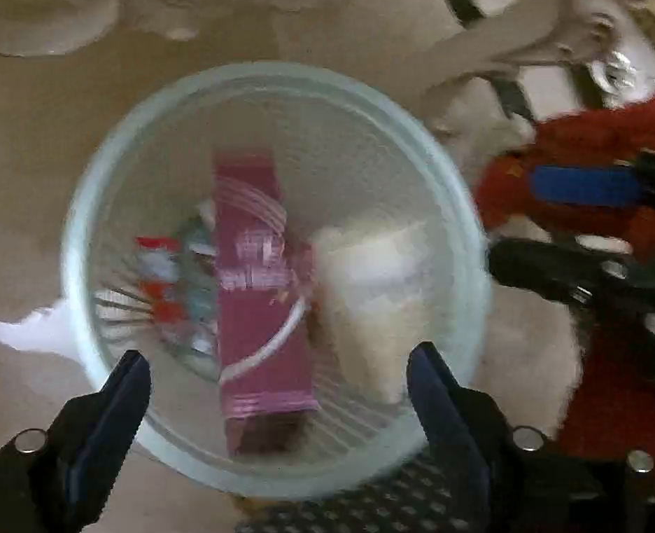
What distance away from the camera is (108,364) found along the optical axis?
183 mm

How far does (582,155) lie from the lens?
0.363 m

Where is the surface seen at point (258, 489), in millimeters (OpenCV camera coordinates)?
(-32, 115, 198)

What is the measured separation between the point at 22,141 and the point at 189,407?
355 mm

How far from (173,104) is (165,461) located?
0.189 metres

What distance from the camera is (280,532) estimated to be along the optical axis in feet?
0.868

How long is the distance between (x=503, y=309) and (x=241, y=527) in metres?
0.462

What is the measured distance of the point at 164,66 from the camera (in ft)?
1.440

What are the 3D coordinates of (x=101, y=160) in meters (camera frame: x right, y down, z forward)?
(-0.114, -0.054, 0.192)

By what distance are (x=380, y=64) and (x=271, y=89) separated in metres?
0.371

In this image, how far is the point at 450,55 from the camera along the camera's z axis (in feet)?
1.373

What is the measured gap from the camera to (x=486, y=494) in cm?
6.6

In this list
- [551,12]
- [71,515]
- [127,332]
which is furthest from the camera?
[551,12]

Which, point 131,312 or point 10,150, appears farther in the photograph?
point 10,150

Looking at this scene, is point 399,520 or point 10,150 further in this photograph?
point 10,150

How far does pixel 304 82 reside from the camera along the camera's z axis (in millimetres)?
254

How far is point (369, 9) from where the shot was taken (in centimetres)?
57.5

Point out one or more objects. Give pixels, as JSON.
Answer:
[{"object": "pink box", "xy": [261, 300]}, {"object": "pale blue mesh waste basket", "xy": [110, 188]}, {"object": "cream box", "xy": [376, 300]}]
